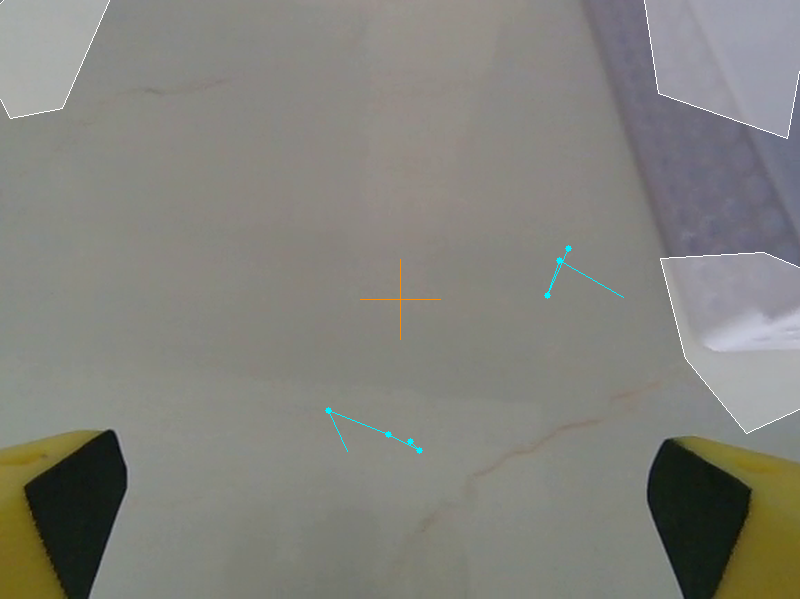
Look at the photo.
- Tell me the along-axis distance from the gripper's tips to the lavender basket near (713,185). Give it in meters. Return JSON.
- {"result_m": 0.152}
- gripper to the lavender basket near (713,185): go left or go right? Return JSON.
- {"result": "right"}
